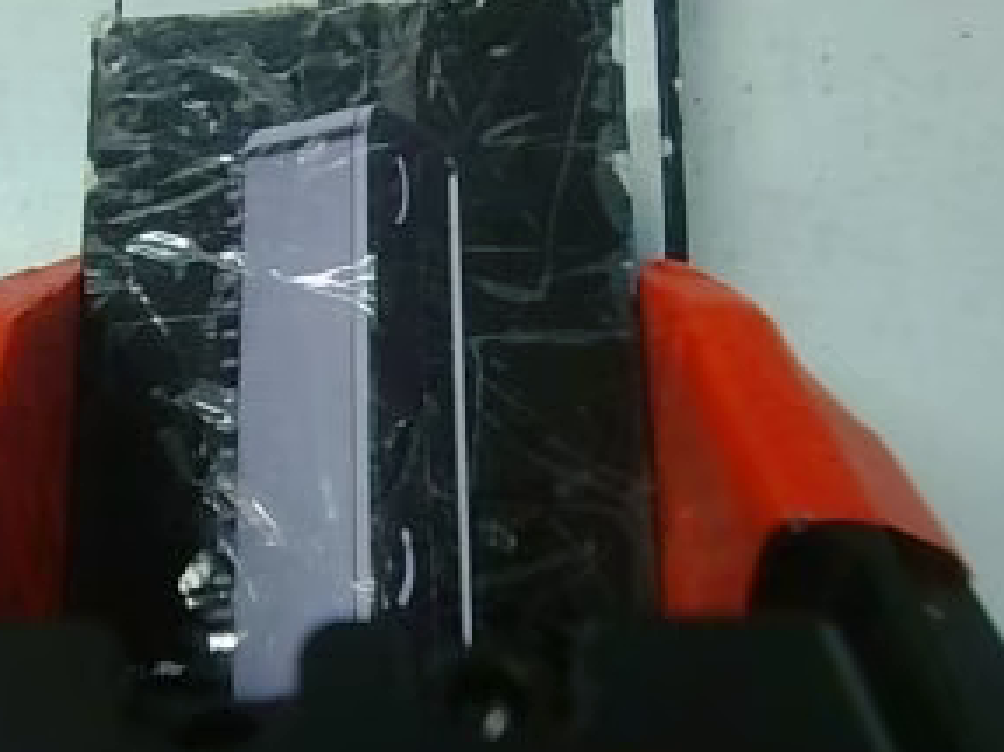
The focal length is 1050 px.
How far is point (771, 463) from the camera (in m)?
0.084
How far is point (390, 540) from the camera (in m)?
0.100
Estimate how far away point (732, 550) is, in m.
0.087
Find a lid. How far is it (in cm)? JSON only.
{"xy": [365, 334], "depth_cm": 10.7}
